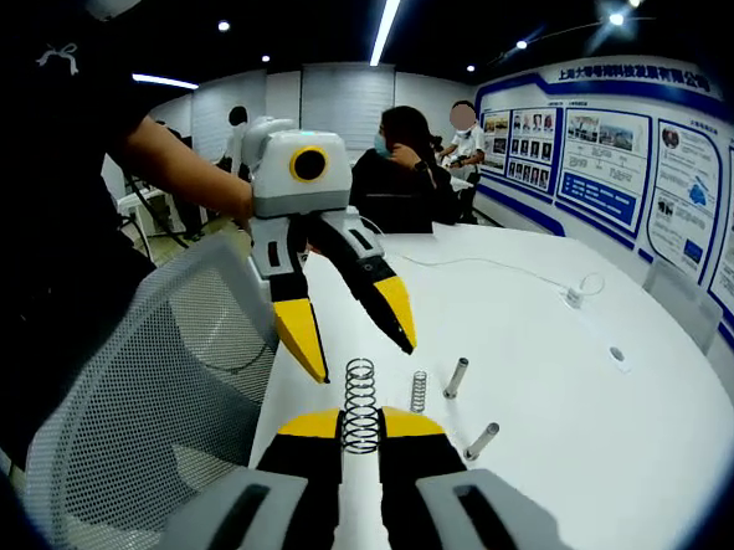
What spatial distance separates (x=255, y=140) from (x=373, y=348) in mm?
282

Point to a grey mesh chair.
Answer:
(148,402)

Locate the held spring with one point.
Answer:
(358, 395)

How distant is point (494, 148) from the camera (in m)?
3.495

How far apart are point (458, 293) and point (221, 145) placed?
17.097 feet

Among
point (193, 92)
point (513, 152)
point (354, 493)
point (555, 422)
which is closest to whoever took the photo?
point (354, 493)

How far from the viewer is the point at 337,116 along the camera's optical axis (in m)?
4.040

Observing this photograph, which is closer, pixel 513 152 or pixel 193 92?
pixel 513 152

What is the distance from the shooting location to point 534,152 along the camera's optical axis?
2524mm

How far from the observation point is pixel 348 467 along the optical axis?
19.4cm

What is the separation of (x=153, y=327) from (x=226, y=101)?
536.5 centimetres

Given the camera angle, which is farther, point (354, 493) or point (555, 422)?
point (555, 422)

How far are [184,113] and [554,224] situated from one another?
6.372m

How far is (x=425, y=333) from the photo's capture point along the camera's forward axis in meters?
0.373

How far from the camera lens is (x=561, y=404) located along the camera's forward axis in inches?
9.51

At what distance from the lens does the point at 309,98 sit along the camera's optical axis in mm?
3850

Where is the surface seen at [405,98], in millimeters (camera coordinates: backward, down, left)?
(-3938, -3206, -706)

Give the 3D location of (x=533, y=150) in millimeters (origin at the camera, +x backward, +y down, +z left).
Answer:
(-2548, -1591, -2097)

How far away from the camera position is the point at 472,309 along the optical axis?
42.9 cm
